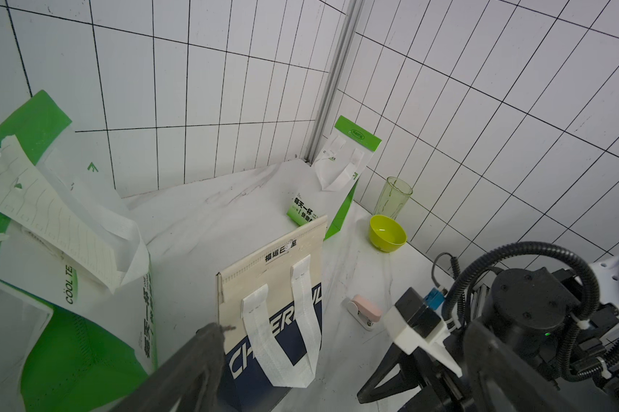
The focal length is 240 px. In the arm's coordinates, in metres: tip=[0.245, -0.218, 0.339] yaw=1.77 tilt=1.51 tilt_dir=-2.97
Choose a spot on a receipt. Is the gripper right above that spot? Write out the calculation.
Receipt: at (54, 226)
Where the gripper would land: below the picture
Offset right in the picture ≈ -0.205 m
Offset up in the picture ≈ 0.104 m
Picture right, in the arm's axes = (cos(yaw), sin(yaw)) = (cos(1.77), sin(1.77)) = (-0.198, 0.980)
Picture up, in the arm's axes = (-sin(yaw), cos(yaw)) = (-0.980, -0.198)
Move = offset right × picture right + offset up × picture up = -0.205 × (-0.198, 0.980) + 0.104 × (-0.980, -0.198) = (-0.061, -0.221) m
New position = tip + move = (0.245, -0.218) + (-0.061, -0.221) = (0.184, -0.439) m
Length of the move = √((-0.061)² + (-0.221)²) = 0.229 m
Lined up (within 0.02 m)? 0.229 ≥ 0.02, so no
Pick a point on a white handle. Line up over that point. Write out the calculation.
White handle: at (285, 374)
Where the gripper would land: below the picture
Offset right in the picture ≈ 0.015 m
Offset up in the picture ≈ 0.076 m
Picture right, in the arm's axes = (cos(yaw), sin(yaw)) = (cos(1.77), sin(1.77)) = (-0.198, 0.980)
Picture up, in the arm's axes = (-sin(yaw), cos(yaw)) = (-0.980, -0.198)
Move = offset right × picture right + offset up × picture up = 0.015 × (-0.198, 0.980) + 0.076 × (-0.980, -0.198) = (-0.077, 0.000) m
New position = tip + move = (0.245, -0.218) + (-0.077, 0.000) = (0.168, -0.218) m
Length of the move = √((-0.077)² + 0.000²) = 0.077 m
Lined up to begin with (within 0.02 m)? 0.077 ≥ 0.02, so no
